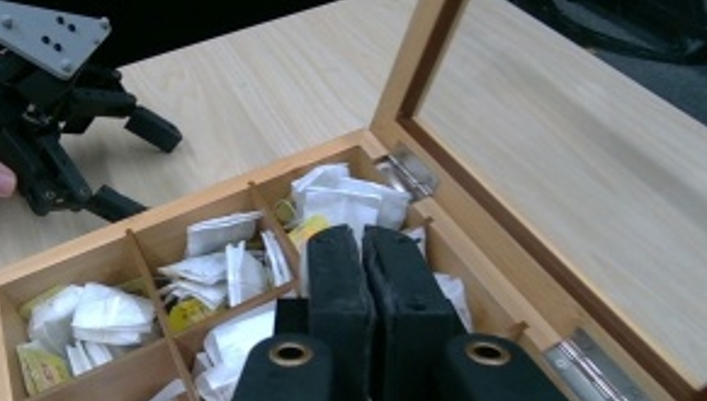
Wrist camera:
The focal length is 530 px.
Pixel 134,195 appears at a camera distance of 15.2 inches.
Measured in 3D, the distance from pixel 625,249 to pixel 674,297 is 1.0 inches.
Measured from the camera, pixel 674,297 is 7.9 inches away.
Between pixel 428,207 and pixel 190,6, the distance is 20.7 inches.
